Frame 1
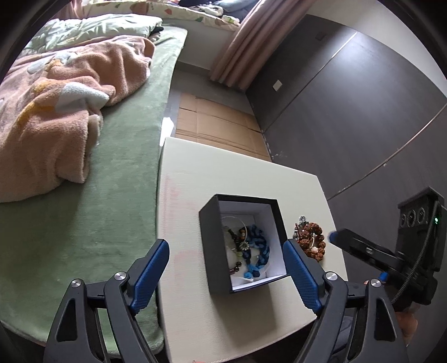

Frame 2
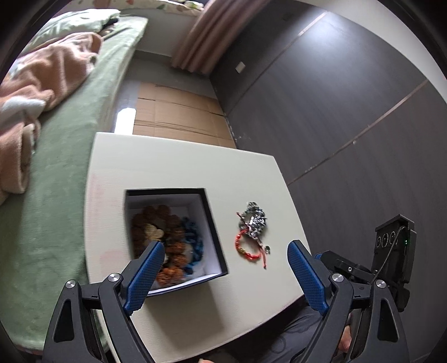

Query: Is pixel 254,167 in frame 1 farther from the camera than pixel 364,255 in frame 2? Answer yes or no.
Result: no
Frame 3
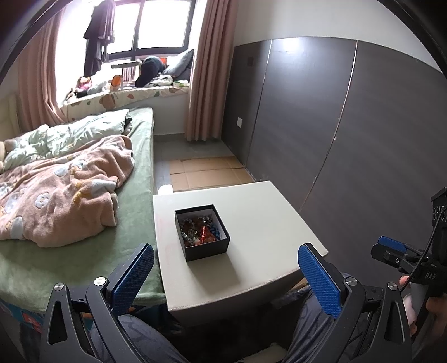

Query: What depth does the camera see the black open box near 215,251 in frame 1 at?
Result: ~18.9 centimeters
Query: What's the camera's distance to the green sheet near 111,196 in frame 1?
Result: ~19.3 centimeters
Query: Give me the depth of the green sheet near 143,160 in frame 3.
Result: ~68.8 centimeters
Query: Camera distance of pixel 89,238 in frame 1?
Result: ~15.5 centimeters
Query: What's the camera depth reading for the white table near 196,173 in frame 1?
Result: ~27.6 centimeters
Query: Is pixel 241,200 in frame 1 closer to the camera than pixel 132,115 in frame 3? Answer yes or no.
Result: yes
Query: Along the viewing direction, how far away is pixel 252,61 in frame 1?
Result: ~123.9 centimeters
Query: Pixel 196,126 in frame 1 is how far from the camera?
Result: ~101.6 centimeters
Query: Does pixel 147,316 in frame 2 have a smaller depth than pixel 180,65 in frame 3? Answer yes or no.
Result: yes
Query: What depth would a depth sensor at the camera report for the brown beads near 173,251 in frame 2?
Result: ~19.8 centimeters
